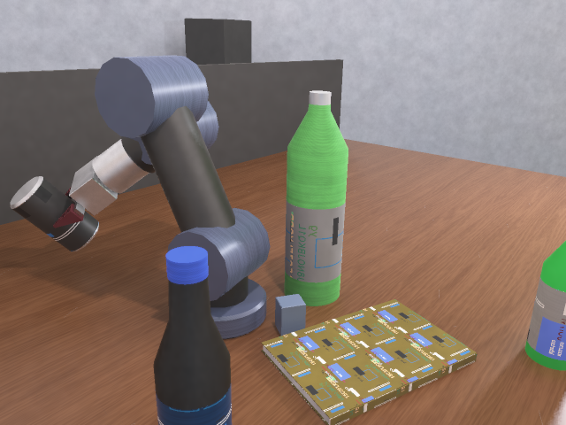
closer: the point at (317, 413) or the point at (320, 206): The point at (317, 413).
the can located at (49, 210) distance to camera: 79.2 cm.
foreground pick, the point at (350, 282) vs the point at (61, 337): The point at (61, 337).
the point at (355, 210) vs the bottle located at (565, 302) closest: The bottle located at (565, 302).
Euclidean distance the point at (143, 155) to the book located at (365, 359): 43.8 cm.
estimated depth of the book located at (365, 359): 60.7 cm.
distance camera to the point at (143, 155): 76.2 cm.
